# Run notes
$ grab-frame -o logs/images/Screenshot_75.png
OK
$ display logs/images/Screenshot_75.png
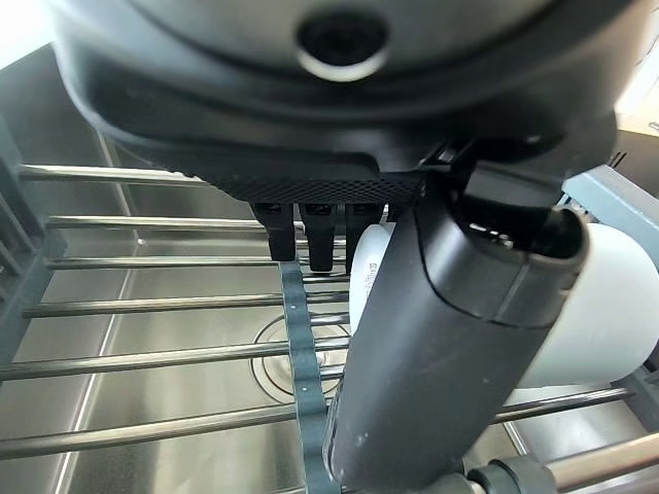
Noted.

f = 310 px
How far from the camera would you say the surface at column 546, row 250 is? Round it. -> ~7 centimetres.
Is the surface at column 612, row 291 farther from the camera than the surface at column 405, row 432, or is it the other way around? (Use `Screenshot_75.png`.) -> The surface at column 612, row 291.
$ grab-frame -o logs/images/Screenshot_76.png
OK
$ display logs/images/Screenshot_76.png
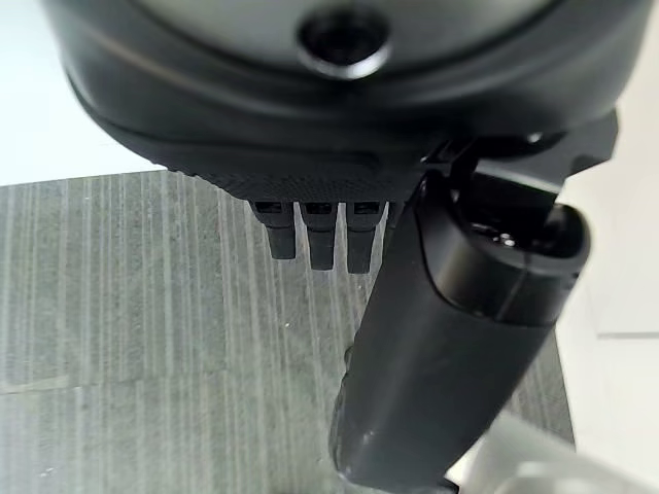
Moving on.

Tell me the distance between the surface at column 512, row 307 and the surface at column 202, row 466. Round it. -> ~67 centimetres.
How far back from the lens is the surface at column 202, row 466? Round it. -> ~55 centimetres.
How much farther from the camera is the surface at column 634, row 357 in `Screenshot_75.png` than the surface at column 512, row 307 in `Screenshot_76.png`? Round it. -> 6 centimetres.
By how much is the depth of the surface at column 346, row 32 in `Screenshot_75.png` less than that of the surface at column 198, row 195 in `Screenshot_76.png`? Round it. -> 57 centimetres.
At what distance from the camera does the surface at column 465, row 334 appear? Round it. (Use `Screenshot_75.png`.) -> ~7 centimetres.
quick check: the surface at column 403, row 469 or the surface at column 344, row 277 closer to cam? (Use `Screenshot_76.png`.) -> The surface at column 403, row 469.
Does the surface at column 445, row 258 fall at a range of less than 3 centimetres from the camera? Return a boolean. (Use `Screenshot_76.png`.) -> False
